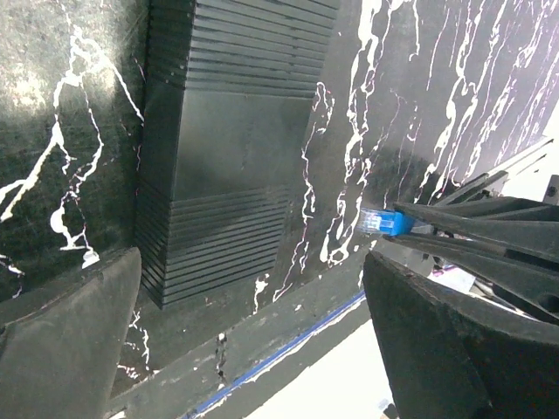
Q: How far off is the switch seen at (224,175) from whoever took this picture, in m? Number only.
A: 0.146
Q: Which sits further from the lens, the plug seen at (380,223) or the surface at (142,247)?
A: plug seen at (380,223)
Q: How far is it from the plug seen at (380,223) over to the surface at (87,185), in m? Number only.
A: 0.140
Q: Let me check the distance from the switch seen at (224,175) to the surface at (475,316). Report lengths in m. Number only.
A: 0.097
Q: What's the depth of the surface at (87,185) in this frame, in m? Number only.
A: 0.135
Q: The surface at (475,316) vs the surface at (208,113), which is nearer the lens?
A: surface at (475,316)
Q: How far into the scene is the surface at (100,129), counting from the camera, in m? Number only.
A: 0.129
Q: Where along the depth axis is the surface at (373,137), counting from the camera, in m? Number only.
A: 0.263
